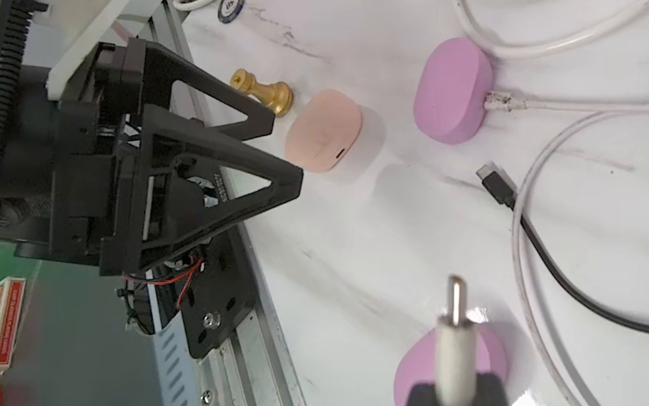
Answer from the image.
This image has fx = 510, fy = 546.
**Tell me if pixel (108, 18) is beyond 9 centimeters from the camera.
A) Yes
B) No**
A

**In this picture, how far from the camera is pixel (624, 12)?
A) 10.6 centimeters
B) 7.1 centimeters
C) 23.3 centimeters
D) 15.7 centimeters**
C

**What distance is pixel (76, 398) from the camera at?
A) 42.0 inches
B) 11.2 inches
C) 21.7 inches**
C

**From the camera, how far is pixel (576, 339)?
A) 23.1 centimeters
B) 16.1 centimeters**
A

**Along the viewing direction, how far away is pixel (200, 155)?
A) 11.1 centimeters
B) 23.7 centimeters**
B

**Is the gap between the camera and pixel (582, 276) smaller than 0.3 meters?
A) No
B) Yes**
B

